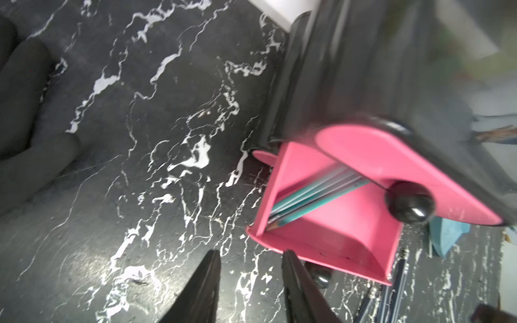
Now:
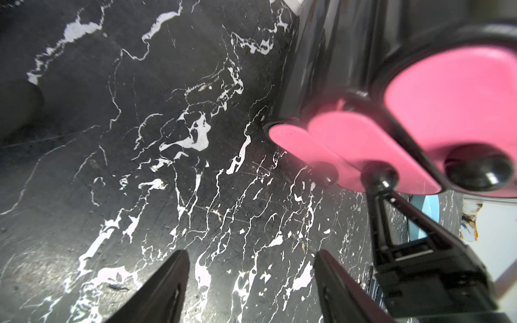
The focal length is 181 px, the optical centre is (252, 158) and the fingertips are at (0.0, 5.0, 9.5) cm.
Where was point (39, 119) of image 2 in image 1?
[80, 155]
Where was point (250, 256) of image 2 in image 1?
[251, 259]
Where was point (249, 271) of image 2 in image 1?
[250, 272]
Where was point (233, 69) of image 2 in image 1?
[228, 93]
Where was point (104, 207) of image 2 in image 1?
[127, 219]
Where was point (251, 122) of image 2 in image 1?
[248, 138]
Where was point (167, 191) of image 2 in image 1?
[175, 204]
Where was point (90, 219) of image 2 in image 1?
[117, 228]
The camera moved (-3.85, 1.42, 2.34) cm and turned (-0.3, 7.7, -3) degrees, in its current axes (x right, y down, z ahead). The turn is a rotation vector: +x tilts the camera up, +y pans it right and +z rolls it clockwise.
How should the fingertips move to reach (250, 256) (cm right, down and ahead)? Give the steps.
Same point in image 1: (251, 259)
Lens distortion: small
Without the rotation = (251, 259) rotated by (0.3, -7.7, 3) degrees = (221, 258)
Parallax in x = 221 - 250 = -29 px
Pixels from centre = 221 - 252 = -31 px
Depth = (focal length * move right - pixels from centre * move ahead) / parallax = (181 * (-3.85) - (-31) * 2.34) / (-29) = (-696.85 - (-72.54)) / (-29) = -624.31 / (-29) = 21.5 cm
Right of the camera: about -0.3 cm
Down from the camera: about 11.0 cm
Offset = (right, down, depth) - fingertips = (-0.3, 11.0, 21.5) - (0.0, 5.0, 9.5) = (-0.3, 6.0, 12.0) cm
Would the fingertips close on that exact spot? no
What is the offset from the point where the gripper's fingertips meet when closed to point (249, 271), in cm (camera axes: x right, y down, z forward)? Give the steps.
Same point in image 1: (250, 272)
Lens distortion: small
Without the rotation = (250, 272) rotated by (0.3, -7.7, 3) degrees = (220, 271)
Parallax in x = 220 - 249 = -29 px
Pixels from centre = 220 - 252 = -32 px
Depth = (focal length * move right - pixels from centre * move ahead) / parallax = (181 * (-3.85) - (-32) * 2.34) / (-29) = (-696.85 - (-74.88)) / (-29) = -621.97 / (-29) = 21.4 cm
Right of the camera: about -0.4 cm
Down from the camera: about 12.6 cm
Offset = (right, down, depth) - fingertips = (-0.4, 12.6, 21.4) - (0.0, 5.0, 9.5) = (-0.4, 7.6, 11.9) cm
Would the fingertips close on that exact spot? no
